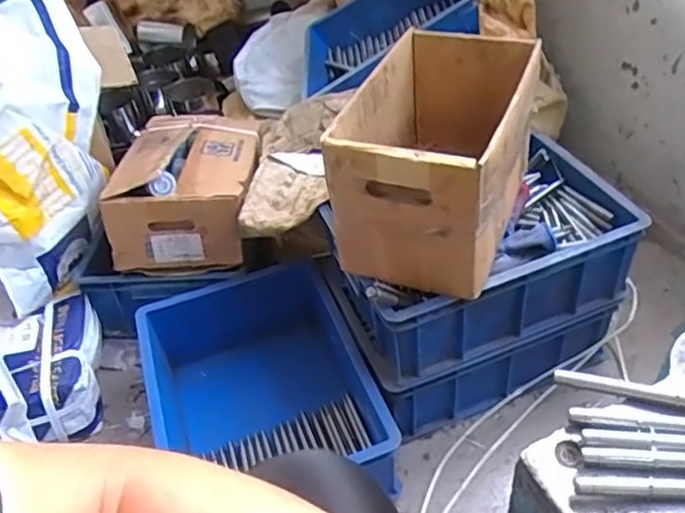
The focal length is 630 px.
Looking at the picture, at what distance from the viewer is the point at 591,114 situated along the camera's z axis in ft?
4.48

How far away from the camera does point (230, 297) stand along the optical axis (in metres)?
1.03

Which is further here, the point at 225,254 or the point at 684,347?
the point at 225,254

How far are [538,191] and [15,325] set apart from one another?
868 mm

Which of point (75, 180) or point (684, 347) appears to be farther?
point (75, 180)

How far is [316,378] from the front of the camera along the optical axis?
1096 mm

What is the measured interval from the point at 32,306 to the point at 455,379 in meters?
0.70

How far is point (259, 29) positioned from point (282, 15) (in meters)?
0.07

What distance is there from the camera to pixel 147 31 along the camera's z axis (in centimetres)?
169.5

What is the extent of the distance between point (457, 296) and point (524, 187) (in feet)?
0.87

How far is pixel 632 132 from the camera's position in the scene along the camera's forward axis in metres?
1.27

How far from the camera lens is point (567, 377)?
0.48 m

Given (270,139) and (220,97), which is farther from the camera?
(220,97)

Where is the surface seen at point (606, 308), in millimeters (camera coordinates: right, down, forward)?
(390, 77, 915)

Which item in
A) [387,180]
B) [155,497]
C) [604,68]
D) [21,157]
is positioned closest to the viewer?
[155,497]

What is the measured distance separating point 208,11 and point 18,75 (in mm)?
791

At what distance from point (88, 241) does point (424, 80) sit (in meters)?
0.65

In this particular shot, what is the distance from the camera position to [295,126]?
114.7 centimetres

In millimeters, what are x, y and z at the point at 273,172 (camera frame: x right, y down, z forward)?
(-109, -133, 1008)

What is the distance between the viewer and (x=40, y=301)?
3.510 feet

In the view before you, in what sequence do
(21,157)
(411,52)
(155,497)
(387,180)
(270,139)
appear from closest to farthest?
(155,497) → (387,180) → (411,52) → (21,157) → (270,139)

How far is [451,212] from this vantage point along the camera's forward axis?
67.9 cm

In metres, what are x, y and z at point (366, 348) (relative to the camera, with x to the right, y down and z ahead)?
(0.036, 0.135, 0.917)
